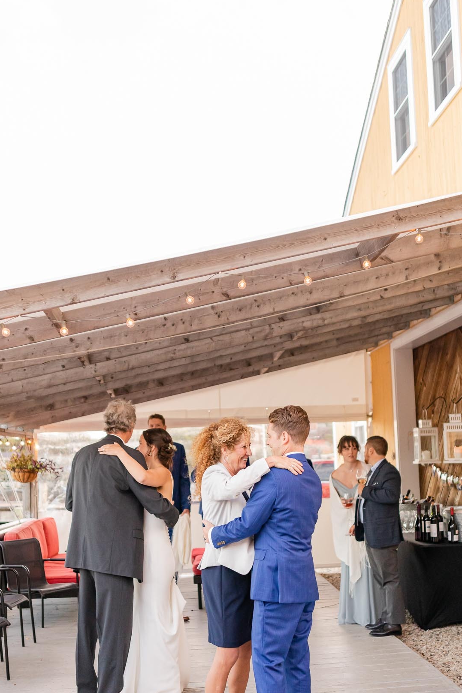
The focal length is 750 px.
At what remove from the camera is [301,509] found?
10.4 ft

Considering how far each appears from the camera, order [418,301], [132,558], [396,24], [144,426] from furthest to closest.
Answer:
1. [144,426]
2. [396,24]
3. [418,301]
4. [132,558]

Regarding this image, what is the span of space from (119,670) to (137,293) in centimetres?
298

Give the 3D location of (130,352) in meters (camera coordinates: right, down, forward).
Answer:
(-1.05, 0.07, 7.79)

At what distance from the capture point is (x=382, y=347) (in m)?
10.5

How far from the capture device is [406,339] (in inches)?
373

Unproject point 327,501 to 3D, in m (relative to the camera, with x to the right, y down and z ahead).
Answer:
(1.47, 2.35, 11.30)

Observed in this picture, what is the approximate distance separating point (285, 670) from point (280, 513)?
699mm

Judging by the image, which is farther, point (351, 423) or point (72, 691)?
point (351, 423)

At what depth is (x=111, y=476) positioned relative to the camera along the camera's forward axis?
4057 millimetres

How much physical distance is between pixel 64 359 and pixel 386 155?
4.85 meters

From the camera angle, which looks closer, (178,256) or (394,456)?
(178,256)

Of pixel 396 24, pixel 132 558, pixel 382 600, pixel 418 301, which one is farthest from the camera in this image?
pixel 396 24

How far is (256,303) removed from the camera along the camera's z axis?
274 inches

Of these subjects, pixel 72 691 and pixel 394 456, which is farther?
pixel 394 456

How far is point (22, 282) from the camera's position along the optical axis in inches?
173

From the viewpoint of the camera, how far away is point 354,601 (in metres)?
6.40

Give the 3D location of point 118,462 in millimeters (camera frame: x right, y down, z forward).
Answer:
(-620, 638, 4079)

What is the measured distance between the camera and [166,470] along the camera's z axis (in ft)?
14.0

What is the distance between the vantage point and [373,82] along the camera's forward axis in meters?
10.2

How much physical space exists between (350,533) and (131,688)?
2706 mm

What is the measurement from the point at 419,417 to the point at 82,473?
6528 millimetres

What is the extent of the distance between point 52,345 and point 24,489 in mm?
4905
